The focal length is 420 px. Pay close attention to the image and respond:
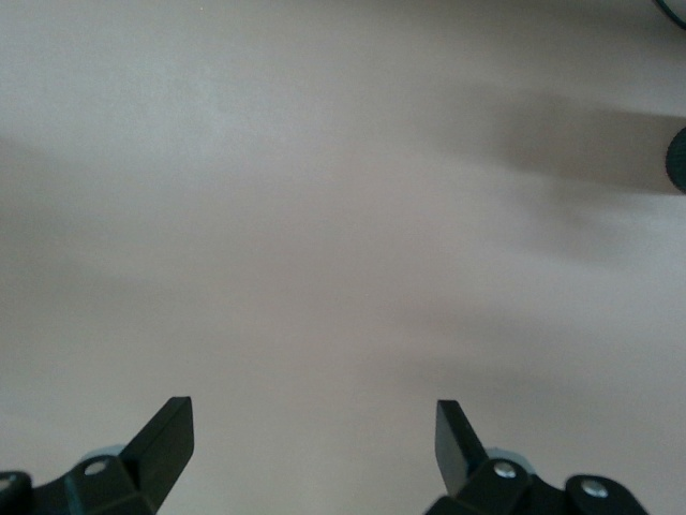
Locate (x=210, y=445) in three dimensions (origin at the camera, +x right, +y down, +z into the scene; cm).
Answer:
(-20.0, 27.6, 61.0)

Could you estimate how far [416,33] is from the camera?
510 mm

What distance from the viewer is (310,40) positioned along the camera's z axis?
51.6 centimetres

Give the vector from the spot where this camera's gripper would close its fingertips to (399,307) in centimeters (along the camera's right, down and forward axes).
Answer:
(8.4, 0.6, 40.2)

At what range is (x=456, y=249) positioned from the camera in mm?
551

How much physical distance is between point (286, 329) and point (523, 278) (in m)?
0.329

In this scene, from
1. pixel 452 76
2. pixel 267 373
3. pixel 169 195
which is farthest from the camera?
pixel 267 373

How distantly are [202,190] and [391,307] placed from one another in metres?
0.299

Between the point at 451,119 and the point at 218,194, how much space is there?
0.318 m

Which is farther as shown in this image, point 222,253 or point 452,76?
point 222,253

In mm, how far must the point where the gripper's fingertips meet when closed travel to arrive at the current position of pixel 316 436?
481

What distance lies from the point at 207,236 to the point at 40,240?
0.236 meters

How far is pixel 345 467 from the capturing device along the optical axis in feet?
1.994

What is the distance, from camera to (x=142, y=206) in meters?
0.556

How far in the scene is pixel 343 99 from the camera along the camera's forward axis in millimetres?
525

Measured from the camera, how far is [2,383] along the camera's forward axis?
0.604 meters

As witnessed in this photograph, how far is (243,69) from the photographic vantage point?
0.524 m

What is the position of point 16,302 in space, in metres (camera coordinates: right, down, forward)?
(-0.467, 0.061, 0.583)

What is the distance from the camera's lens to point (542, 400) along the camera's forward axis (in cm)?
58.1

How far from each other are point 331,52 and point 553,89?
11.09 inches

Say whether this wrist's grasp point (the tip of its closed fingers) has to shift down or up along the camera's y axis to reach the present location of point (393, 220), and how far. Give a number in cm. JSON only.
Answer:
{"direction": "up", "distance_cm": 11.1}

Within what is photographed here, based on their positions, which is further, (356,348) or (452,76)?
(356,348)

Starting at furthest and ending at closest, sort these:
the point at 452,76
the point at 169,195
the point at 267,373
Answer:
the point at 267,373 → the point at 169,195 → the point at 452,76

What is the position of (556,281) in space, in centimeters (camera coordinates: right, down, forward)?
(28.3, 3.0, 55.3)

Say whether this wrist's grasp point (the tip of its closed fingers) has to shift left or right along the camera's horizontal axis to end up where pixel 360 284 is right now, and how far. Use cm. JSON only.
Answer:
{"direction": "right", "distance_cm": 3.1}

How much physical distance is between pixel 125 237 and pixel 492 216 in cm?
49.4
